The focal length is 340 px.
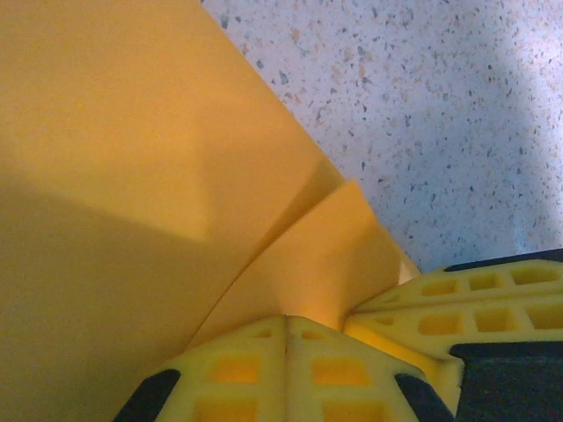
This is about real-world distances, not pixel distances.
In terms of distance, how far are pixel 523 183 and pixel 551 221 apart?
0.115 feet

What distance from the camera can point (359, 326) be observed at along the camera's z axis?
0.097 m

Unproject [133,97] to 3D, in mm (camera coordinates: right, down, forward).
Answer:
(-33, -25, 76)

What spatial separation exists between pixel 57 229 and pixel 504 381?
94 mm

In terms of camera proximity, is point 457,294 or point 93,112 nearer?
point 93,112

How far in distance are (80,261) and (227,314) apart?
36mm

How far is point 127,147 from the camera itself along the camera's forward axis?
75 mm

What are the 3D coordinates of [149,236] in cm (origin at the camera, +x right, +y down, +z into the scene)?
(-3.0, 0.6, 7.7)

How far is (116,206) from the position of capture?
0.243 feet

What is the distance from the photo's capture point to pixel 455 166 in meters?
0.138

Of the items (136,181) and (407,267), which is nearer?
(136,181)

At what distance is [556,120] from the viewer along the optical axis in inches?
7.28

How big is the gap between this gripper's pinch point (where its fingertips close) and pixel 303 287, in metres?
0.014

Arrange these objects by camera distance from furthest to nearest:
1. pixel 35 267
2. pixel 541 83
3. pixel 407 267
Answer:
1. pixel 541 83
2. pixel 407 267
3. pixel 35 267

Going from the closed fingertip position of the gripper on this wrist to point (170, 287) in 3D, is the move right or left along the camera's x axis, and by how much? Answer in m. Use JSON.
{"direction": "left", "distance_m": 0.027}

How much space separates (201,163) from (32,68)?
38mm

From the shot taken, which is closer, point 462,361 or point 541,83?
point 462,361

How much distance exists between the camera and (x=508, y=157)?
6.28 inches

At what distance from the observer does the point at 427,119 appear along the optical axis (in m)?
0.129

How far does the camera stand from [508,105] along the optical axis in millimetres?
160

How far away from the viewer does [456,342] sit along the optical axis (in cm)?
7.6

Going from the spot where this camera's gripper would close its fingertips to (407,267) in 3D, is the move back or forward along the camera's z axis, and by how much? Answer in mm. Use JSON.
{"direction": "forward", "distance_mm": 28}

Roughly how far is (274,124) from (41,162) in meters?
0.055

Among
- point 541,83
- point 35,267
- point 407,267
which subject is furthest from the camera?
point 541,83

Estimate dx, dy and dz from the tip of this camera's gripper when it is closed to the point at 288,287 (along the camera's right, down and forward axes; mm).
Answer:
(1, -13, 1)

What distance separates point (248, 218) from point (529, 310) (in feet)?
0.233

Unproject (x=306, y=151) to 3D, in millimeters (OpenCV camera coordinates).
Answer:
(7, -17, 99)
